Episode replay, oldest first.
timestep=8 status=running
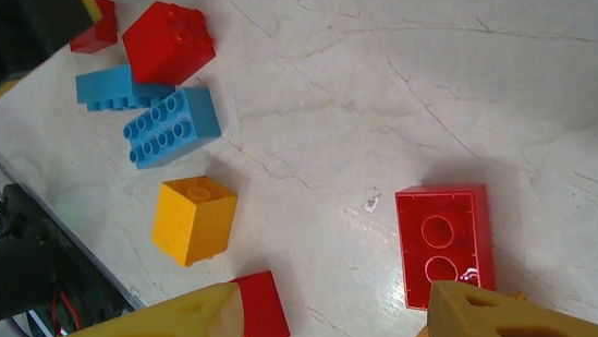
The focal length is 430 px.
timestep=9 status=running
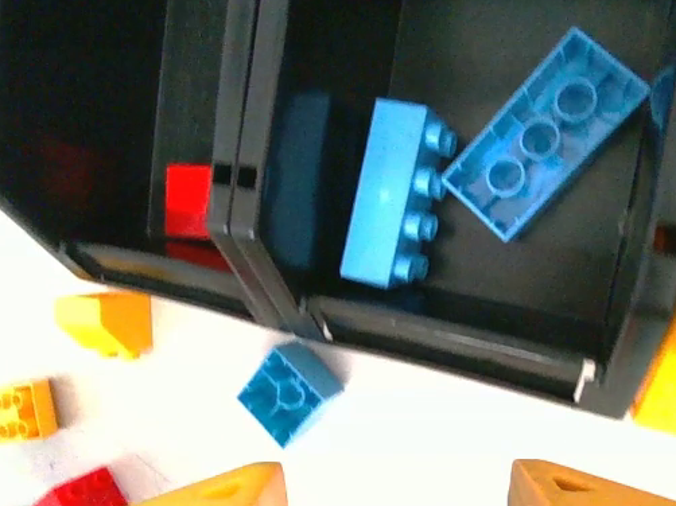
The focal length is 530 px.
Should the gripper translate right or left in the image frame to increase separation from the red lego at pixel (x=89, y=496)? right
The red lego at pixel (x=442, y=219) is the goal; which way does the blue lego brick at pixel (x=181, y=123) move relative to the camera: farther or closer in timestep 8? closer
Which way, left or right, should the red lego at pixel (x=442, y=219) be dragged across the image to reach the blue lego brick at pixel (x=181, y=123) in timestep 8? left
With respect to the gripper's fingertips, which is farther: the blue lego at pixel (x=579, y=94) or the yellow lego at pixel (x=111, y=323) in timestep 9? the yellow lego
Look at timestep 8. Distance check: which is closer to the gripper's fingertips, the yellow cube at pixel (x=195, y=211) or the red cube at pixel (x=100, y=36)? the yellow cube
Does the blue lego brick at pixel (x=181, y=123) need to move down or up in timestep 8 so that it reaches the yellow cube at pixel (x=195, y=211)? down
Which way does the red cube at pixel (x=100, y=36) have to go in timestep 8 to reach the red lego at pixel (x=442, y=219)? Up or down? down
